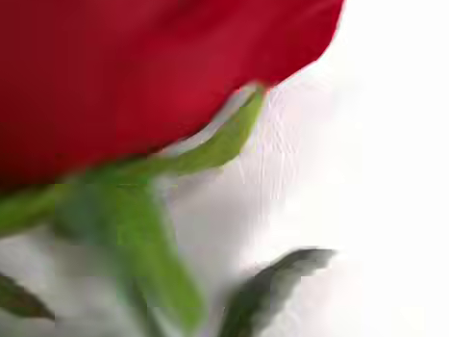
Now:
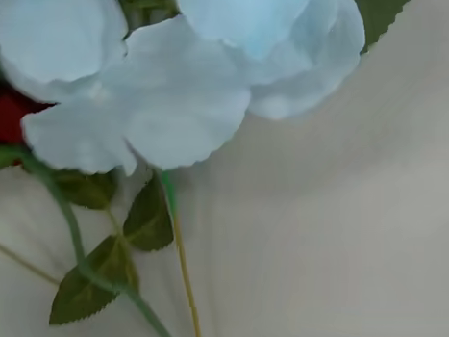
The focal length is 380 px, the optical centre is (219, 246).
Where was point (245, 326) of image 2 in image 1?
out of view
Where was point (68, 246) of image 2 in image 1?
out of view
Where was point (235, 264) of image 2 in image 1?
out of view
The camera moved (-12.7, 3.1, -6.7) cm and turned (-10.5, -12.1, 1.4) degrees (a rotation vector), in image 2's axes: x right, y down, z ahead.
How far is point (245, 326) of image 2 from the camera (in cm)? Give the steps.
Same point in image 1: out of view, so can't triangulate
Depth by eye ≈ 22.0 cm
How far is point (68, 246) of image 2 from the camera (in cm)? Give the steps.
Same point in image 1: out of view, so can't triangulate
Depth by eye ≈ 22.4 cm
